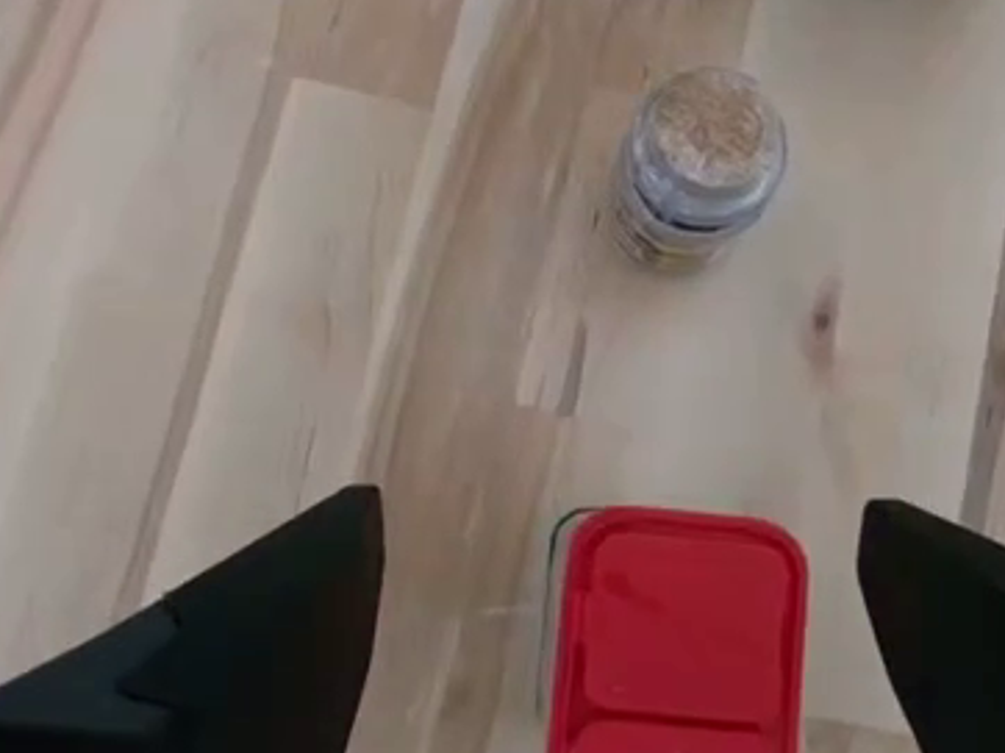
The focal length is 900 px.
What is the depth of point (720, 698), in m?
0.172
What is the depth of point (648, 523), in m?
0.177
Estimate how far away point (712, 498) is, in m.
0.258
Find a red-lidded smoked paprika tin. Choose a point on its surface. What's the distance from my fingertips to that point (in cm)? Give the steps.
Where the fingertips would meet: pixel (628, 530), depth ≈ 10.9 cm
Red-lidded smoked paprika tin: pixel (678, 668), depth ≈ 17.2 cm
Forward = object depth - fingertip depth = 17.2 - 10.9 = 6.3 cm
Right of the fingertips ≈ 1.6 cm
Down from the fingertips ≈ 3.7 cm
Total distance = √(forward² + right² + down²) = √(6.3² + 1.6² + 3.7²) = 7.5 cm
